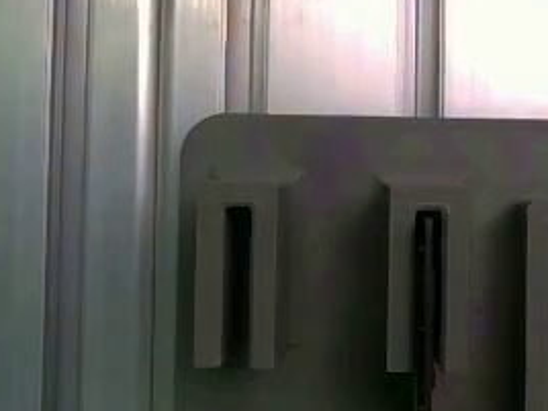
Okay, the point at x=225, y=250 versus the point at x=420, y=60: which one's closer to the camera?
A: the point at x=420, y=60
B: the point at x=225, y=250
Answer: B: the point at x=225, y=250
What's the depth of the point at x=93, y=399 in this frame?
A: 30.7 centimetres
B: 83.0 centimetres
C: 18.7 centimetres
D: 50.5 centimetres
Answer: C: 18.7 centimetres
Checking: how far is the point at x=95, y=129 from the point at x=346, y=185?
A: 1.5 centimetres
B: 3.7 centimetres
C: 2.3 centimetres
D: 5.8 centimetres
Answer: D: 5.8 centimetres
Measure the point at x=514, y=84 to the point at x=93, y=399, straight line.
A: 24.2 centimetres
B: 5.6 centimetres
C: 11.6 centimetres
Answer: C: 11.6 centimetres
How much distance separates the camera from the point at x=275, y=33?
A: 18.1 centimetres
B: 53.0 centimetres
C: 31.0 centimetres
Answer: A: 18.1 centimetres
